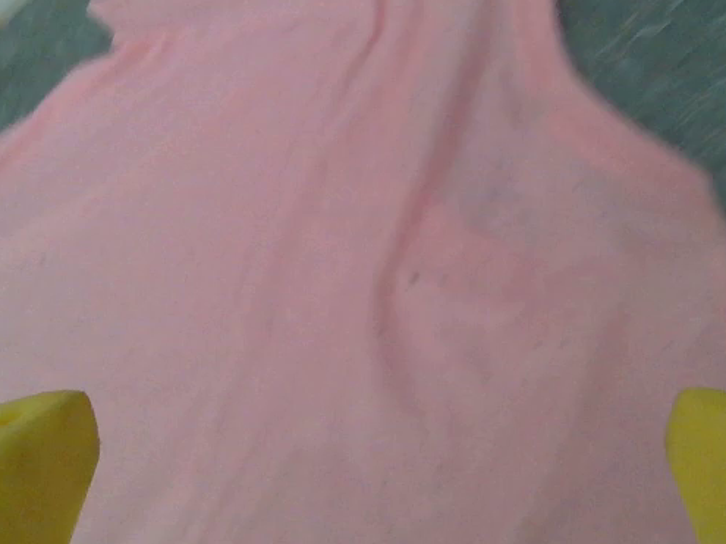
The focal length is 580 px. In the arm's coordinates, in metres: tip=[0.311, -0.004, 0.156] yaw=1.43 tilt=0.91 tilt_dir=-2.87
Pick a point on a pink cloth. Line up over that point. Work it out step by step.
Pink cloth: pixel (377, 296)
Going straight down, the gripper lands at: (553, 412)
Error right in the picture ≈ -0.072 m
Error up in the picture ≈ 0.048 m
Picture right, in the arm's axes = (cos(yaw), sin(yaw)) = (cos(1.43), sin(1.43)) = (0.140, 0.990)
Picture up, in the arm's axes = (-sin(yaw), cos(yaw)) = (-0.990, 0.140)
Move = error right × picture right + error up × picture up = -0.072 × (0.140, 0.990) + 0.048 × (-0.990, 0.140) = (-0.058, -0.065) m
Goal = tip + move = (0.311, -0.004) + (-0.058, -0.065) = (0.253, -0.069) m
Length of the move = √((-0.058)² + (-0.065)²) = 0.087 m
Lined up already (within 0.02 m)? 0.087 ≥ 0.02, so no
